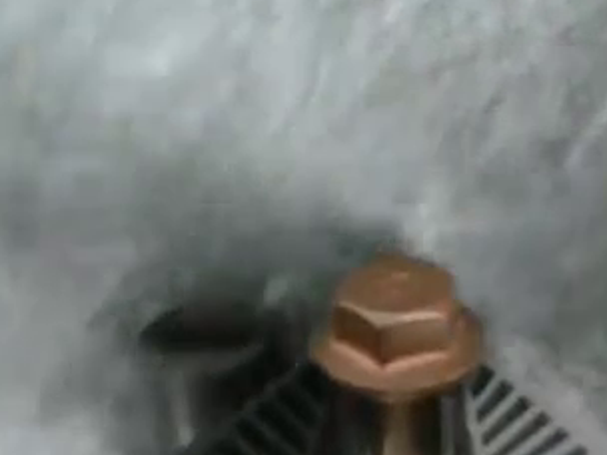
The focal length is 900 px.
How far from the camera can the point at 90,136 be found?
0.12 metres

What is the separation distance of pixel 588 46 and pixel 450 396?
0.05m

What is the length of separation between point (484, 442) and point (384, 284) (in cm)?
2.3

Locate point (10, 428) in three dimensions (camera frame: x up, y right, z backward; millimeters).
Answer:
(-29, -42, -138)

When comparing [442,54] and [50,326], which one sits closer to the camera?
[442,54]

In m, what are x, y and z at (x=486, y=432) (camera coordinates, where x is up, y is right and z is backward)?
(-0.024, 0.022, -0.105)

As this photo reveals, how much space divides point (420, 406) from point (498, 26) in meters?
0.05

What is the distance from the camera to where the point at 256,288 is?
125mm

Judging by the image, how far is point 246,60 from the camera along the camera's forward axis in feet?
0.38

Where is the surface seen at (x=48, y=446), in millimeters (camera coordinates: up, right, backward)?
(-32, -37, -138)

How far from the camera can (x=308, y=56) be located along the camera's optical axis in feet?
0.37

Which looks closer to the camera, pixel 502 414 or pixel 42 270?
pixel 502 414

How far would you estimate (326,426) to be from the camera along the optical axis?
0.375 feet

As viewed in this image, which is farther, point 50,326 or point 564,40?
point 50,326

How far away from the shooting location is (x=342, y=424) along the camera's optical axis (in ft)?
0.39

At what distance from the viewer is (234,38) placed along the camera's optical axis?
0.11 m

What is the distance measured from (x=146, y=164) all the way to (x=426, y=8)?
42 millimetres

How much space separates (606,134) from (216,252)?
0.177ft

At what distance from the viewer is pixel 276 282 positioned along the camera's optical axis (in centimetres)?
12.4

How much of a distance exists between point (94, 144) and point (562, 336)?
0.221ft

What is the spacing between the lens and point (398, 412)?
0.12 meters
